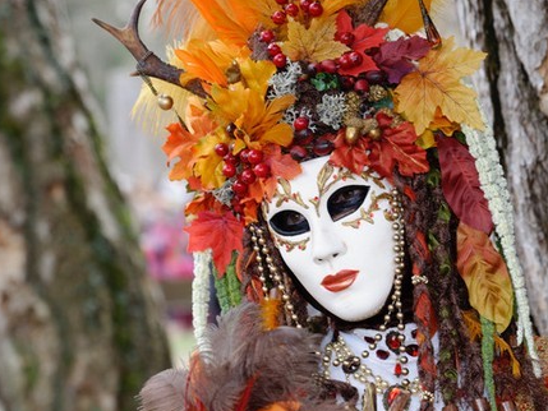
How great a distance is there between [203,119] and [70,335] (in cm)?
402

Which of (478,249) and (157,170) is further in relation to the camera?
(157,170)

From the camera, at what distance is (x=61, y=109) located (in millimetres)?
8541

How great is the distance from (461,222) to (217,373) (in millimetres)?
729

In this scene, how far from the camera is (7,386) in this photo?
8408 millimetres

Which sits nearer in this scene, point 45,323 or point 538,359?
point 538,359

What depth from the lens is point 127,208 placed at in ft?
29.3

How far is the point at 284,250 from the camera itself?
4.38 meters

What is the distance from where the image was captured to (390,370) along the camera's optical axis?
14.4 feet

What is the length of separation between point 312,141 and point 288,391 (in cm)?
61

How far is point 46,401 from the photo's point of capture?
27.2ft

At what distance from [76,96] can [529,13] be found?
3.83 m

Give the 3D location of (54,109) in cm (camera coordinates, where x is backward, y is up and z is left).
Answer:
(-849, 39, 90)

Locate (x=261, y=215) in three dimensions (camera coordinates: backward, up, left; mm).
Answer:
(-4497, -21, 28)

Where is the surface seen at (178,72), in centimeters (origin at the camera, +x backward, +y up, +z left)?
(-442, 28, 20)

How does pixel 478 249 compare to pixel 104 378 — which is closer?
pixel 478 249

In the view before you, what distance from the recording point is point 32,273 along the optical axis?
27.3ft

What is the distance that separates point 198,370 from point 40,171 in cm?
453

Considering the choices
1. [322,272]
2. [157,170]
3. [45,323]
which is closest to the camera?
[322,272]

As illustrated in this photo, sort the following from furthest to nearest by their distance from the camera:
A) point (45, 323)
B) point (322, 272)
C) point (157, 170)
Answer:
point (157, 170)
point (45, 323)
point (322, 272)

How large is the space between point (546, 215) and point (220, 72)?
1323mm

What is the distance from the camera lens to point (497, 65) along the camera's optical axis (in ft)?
17.7

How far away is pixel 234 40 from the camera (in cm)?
446
